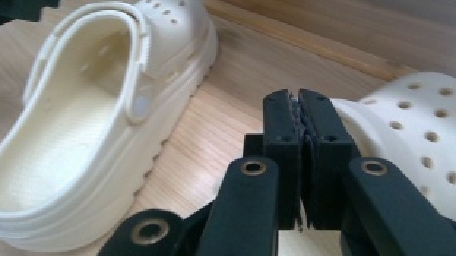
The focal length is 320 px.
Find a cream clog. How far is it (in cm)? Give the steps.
Pixel: (148, 79)
Edges: (29, 78), (158, 152)
Size in pixels = √((158 - 29)² + (152 - 78)²) = 149 px
Physical size ≈ 11.2 cm
Depth = focal length × physical size / size in pixels = 320 × 11.2 / 149 = 24.1 cm
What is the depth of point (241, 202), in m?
0.060
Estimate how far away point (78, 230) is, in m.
0.198
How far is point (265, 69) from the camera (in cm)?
33.0
